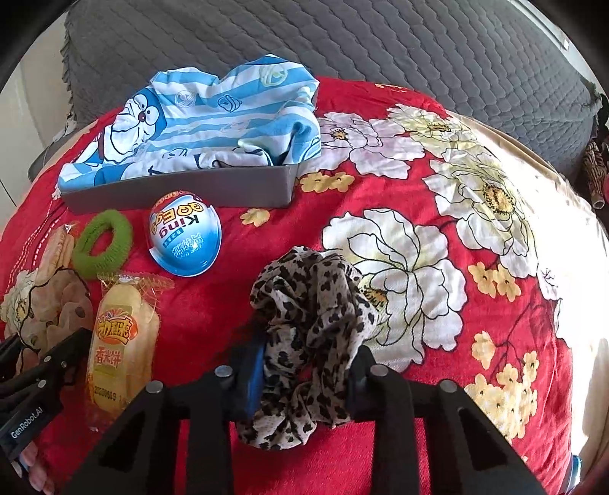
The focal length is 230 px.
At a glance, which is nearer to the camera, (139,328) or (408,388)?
(408,388)

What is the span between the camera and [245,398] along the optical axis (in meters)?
0.07

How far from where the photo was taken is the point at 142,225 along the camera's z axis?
167mm

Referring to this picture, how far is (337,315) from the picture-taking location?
3.33 inches

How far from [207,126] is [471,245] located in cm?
32.8

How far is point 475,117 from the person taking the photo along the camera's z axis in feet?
1.42

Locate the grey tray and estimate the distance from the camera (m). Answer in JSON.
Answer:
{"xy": [213, 187], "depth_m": 0.159}

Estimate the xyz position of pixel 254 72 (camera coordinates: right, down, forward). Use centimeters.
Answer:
(-6.4, -25.9, 22.8)

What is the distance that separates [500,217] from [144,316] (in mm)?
287

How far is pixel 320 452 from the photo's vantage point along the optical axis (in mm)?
85

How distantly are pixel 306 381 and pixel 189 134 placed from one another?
0.31 metres

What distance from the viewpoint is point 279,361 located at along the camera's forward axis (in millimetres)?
92

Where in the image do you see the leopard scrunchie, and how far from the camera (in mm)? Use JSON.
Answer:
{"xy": [312, 328], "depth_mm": 90}

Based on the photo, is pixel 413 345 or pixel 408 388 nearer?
pixel 408 388

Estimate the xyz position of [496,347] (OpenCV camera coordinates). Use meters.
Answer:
(0.122, 0.051, 0.103)

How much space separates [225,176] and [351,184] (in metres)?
0.10

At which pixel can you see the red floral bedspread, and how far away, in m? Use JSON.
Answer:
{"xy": [419, 213], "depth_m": 0.157}

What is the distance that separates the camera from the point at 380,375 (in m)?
0.07

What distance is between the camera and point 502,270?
12.9cm

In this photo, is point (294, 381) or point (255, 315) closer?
point (294, 381)
